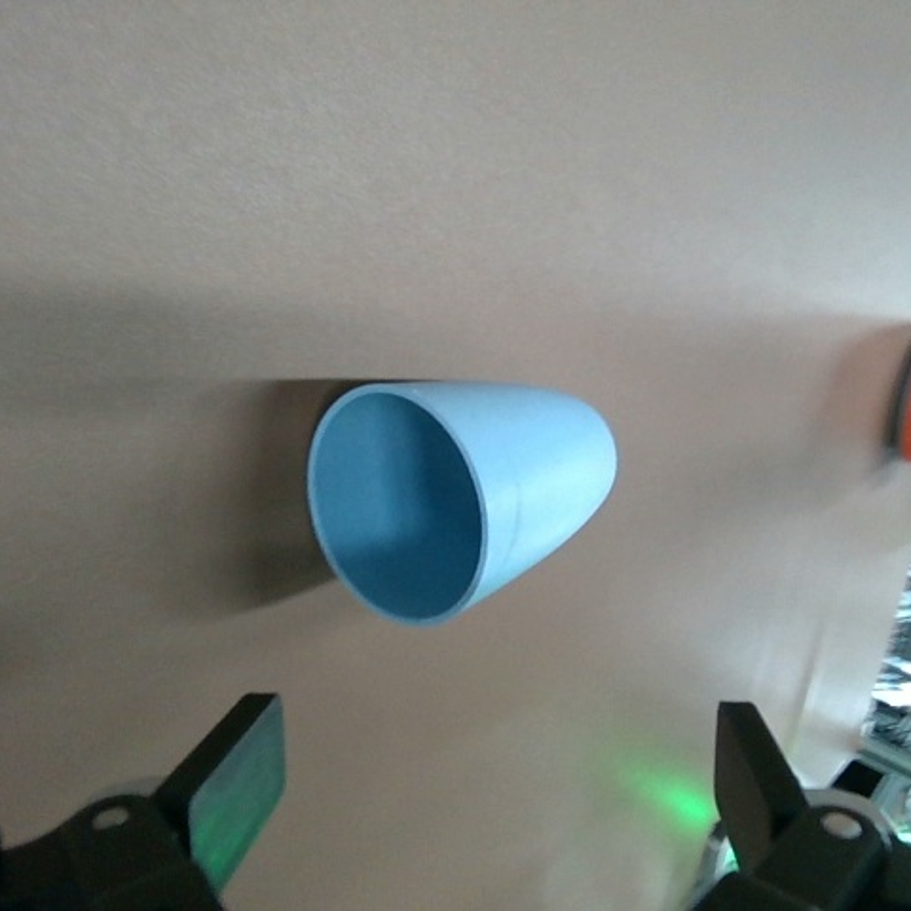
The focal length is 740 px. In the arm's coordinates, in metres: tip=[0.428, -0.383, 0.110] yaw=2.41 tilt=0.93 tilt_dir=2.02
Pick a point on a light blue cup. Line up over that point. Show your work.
Light blue cup: at (446, 484)
Going straight down, the gripper lands at: (213, 567)
Offset right in the image ~ 0.095 m
Offset up in the image ~ -0.003 m
Image right, in the arm's axes = (cos(yaw), sin(yaw)) = (cos(2.41), sin(2.41)) = (-0.744, 0.668)
Image up, in the arm's axes = (-sin(yaw), cos(yaw)) = (-0.668, -0.744)
Move = offset right * image right + offset up * image up = 0.095 * (-0.744, 0.668) + (-0.003) * (-0.668, -0.744) = (-0.069, 0.066) m
New position = tip + move = (0.428, -0.383) + (-0.069, 0.066) = (0.359, -0.317) m
Distance to move = sqrt((-0.069)**2 + 0.066**2) = 0.095 m
Lined up before moving (within 0.02 m)? 0.095 >= 0.02, so no
